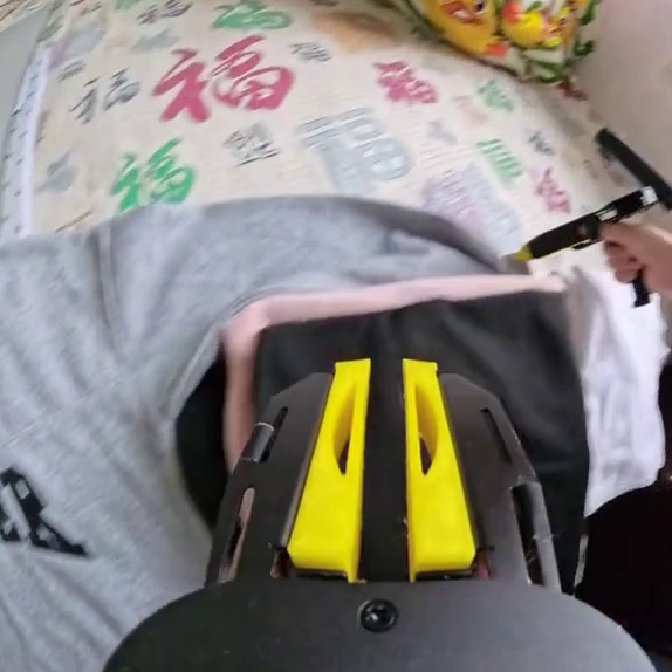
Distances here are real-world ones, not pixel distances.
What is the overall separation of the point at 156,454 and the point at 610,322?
23.54 inches

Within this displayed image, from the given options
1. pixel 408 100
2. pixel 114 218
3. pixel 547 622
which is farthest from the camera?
pixel 408 100

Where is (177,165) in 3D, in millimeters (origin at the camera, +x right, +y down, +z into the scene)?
(-220, -229, 390)

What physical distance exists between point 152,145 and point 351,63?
378mm

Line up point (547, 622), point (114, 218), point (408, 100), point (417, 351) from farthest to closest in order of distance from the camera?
point (408, 100)
point (114, 218)
point (417, 351)
point (547, 622)

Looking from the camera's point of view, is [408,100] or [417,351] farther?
[408,100]

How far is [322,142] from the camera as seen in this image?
0.442 m

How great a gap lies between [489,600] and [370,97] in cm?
63.5

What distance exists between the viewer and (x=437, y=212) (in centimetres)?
46.4

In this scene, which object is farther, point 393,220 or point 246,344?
point 393,220

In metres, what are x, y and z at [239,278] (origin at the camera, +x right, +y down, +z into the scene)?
(-0.115, -0.069, 0.382)

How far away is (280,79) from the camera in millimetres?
450

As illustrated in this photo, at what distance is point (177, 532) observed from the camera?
0.302 metres

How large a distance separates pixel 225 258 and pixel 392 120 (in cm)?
36.2

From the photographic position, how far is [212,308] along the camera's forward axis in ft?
1.213

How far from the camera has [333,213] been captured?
1.389 ft

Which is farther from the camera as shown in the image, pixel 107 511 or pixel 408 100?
pixel 408 100

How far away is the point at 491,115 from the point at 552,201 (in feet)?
0.748

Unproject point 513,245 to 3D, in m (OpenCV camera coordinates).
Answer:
(0.296, -0.160, 0.493)

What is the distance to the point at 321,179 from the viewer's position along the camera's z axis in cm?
42.9

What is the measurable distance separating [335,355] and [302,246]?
0.204 m

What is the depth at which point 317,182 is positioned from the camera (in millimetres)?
428

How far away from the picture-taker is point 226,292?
0.377 metres
